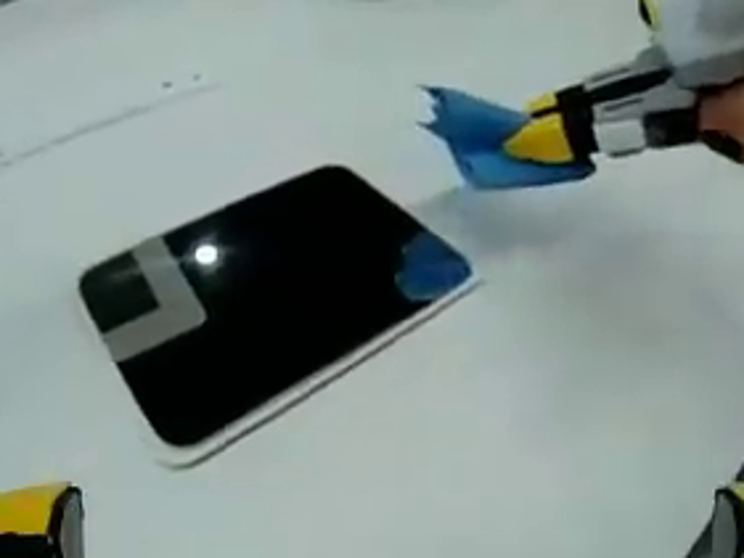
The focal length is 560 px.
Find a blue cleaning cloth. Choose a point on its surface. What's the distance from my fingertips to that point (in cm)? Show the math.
Where the fingertips would meet: pixel (373, 467), depth ≈ 12.4 cm
Blue cleaning cloth: pixel (472, 128), depth ≈ 36.6 cm
Forward = object depth - fingertip depth = 36.6 - 12.4 = 24.2 cm
Right of the fingertips ≈ 6.1 cm
Down from the fingertips ≈ -13.2 cm
Total distance = sqrt(forward^2 + right^2 + down^2) = sqrt(24.2^2 + 6.1^2 + (-13.2)^2) = 28.2 cm
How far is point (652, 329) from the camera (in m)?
0.360
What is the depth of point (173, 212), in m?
0.406
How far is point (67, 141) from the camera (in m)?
0.471
